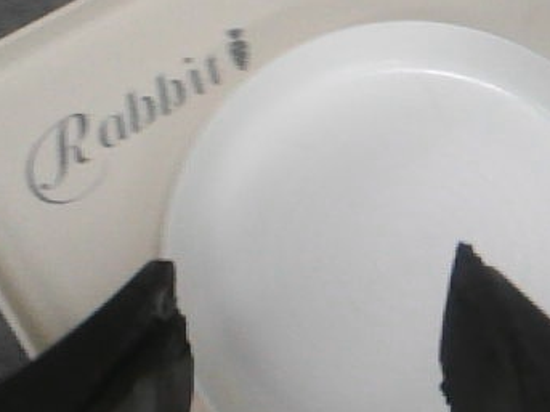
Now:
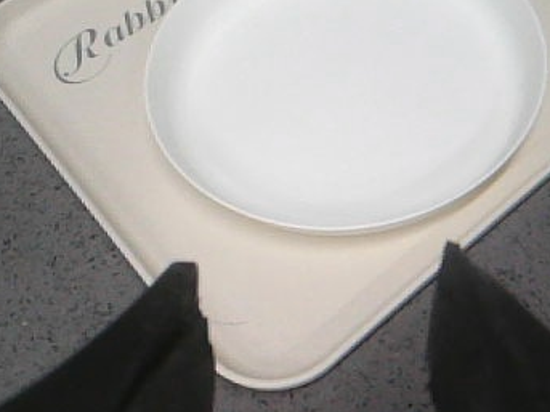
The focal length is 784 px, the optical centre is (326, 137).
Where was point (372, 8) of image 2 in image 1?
[457, 144]
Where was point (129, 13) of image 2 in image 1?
[134, 96]
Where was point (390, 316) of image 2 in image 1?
out of view
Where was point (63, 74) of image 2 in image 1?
[40, 186]
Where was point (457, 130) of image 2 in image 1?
out of view
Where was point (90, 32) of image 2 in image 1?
[79, 120]
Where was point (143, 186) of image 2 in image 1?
hidden
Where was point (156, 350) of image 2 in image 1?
on the gripper
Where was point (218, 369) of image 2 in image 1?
out of view
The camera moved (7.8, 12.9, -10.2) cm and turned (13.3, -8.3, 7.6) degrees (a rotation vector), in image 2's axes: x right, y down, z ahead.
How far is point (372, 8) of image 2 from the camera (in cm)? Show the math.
Same point in image 1: (457, 144)
Lens distortion: small
Corrected for the turn = (457, 144) rotated by (-13.3, 8.3, -7.6) degrees = (595, 306)
Disparity in y = 306 - 8 = 298 px
Pixels from centre = 306 - 137 = 169 px
Depth = (focal length * move down - pixels from centre * move ahead) / disparity = (784 * 12.9 - 169 * (-10.2)) / 298 = (10113.6 - (-1723.8)) / 298 = 11837.4 / 298 = 39.7 cm
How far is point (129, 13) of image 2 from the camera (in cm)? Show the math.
Same point in image 1: (134, 96)
Lens distortion: small
Corrected for the turn = (134, 96) rotated by (-13.3, 8.3, -7.6) degrees = (257, 296)
Disparity in y = 296 - 13 = 283 px
Pixels from centre = 296 - 137 = 159 px
Depth = (focal length * move down - pixels from centre * move ahead) / disparity = (784 * 12.9 - 159 * (-10.2)) / 283 = (10113.6 - (-1621.8)) / 283 = 11735.4 / 283 = 41.5 cm
